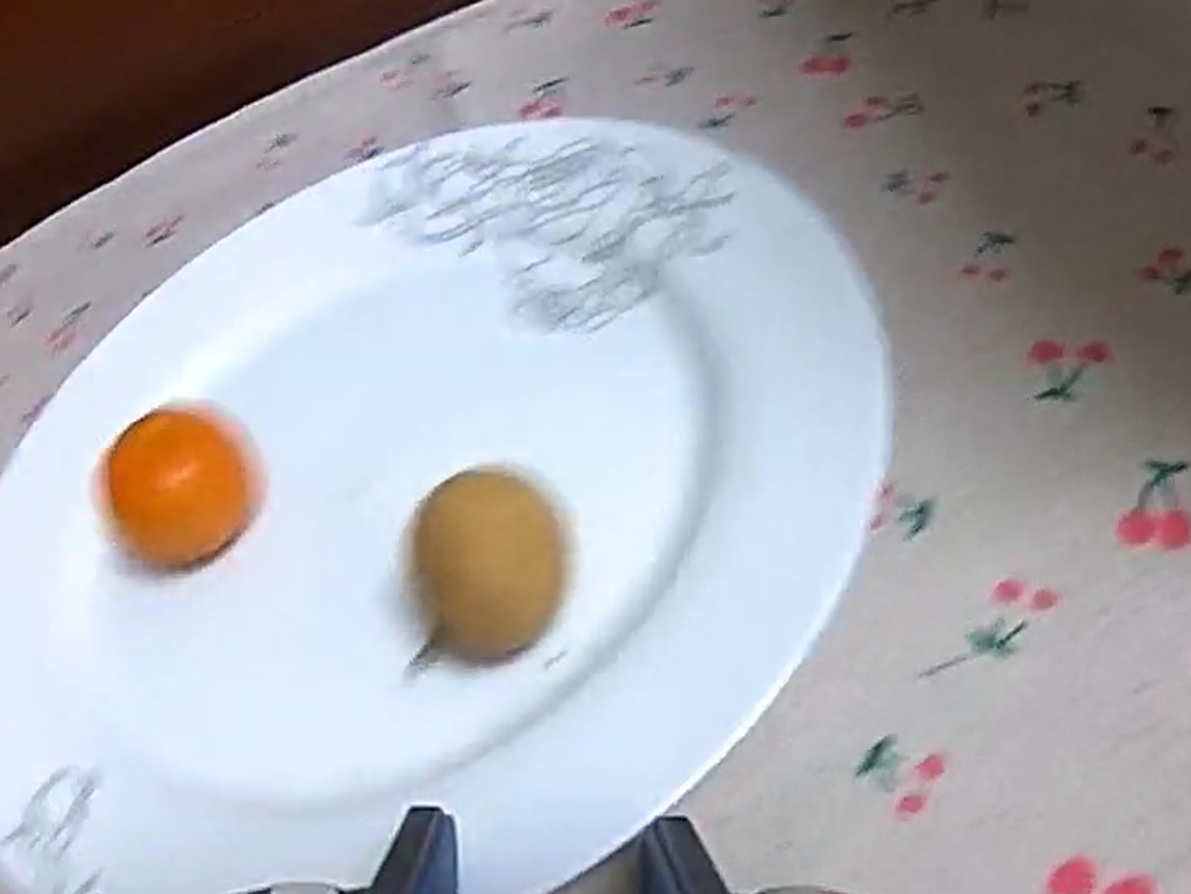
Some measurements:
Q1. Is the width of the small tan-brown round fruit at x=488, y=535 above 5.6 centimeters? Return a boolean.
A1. false

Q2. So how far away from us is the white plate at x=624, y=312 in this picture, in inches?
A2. approx. 10 inches

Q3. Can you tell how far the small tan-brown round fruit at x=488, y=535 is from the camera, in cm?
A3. approx. 20 centimeters

